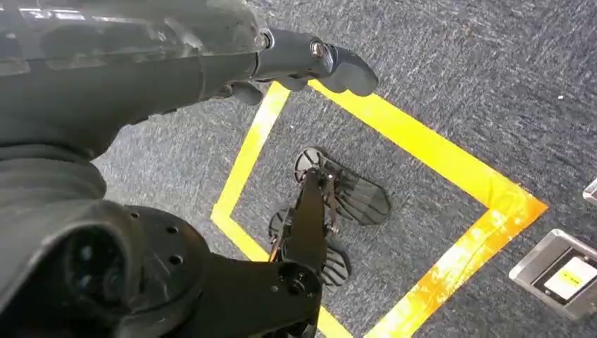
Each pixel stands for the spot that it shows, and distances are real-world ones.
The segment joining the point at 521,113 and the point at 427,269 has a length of 30.5 cm.
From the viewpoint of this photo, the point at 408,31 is 50.6 cm away.
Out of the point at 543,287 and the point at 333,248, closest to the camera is the point at 543,287.
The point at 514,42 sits 43.6 cm from the camera.
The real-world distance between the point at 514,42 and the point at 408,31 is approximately 15.7 cm.
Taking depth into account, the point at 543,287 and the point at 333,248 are 36.4 cm apart.
